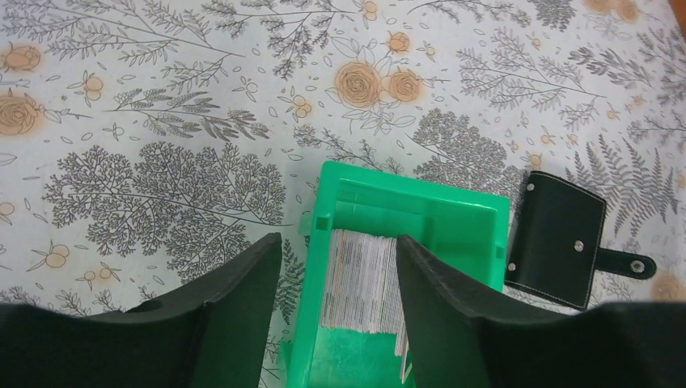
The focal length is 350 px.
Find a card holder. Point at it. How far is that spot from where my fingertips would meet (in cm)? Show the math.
Where the fingertips would meet: pixel (339, 241), depth ≈ 14.9 cm
Card holder: pixel (558, 255), depth ≈ 29.3 cm
Forward = object depth - fingertip depth = 29.3 - 14.9 = 14.4 cm
Right of the fingertips ≈ 18.3 cm
Down from the fingertips ≈ 3.0 cm
Total distance = √(forward² + right² + down²) = √(14.4² + 18.3² + 3.0²) = 23.5 cm
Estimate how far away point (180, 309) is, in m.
0.070
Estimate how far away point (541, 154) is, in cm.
32.2
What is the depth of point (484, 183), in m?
0.304
